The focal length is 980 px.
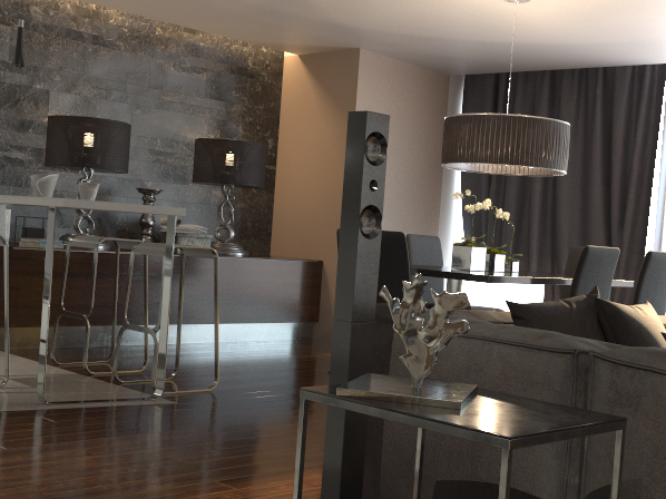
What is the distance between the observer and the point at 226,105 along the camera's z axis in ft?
28.0

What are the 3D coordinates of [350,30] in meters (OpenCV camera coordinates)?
(0.14, -1.69, 7.58)

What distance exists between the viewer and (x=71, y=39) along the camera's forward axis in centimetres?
748

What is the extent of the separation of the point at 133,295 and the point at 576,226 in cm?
396

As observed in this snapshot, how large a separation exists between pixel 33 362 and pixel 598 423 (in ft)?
15.3

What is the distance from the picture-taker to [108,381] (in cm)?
558

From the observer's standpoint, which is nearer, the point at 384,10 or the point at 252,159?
the point at 384,10

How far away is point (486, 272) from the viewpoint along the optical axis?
5.95 m

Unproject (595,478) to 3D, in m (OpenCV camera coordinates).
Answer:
(0.64, 0.56, 2.38)

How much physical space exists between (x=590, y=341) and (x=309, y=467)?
1591mm

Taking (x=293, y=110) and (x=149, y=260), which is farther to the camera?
(x=293, y=110)

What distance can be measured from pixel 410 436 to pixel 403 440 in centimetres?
4

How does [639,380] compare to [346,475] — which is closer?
[639,380]

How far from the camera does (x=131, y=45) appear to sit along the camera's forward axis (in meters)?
7.84

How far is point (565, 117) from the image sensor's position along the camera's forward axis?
8.69 m

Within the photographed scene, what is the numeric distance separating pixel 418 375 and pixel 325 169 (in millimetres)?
6266

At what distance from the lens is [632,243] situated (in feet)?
27.4

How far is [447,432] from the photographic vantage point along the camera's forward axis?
1977 millimetres

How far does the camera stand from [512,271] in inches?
249

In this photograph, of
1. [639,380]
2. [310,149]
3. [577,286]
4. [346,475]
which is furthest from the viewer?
[310,149]

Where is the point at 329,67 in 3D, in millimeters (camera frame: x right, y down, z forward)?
(-29, -1578, 8511)

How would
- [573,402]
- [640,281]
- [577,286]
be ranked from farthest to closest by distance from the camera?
[640,281]
[577,286]
[573,402]

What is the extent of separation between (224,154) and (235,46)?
1.20m
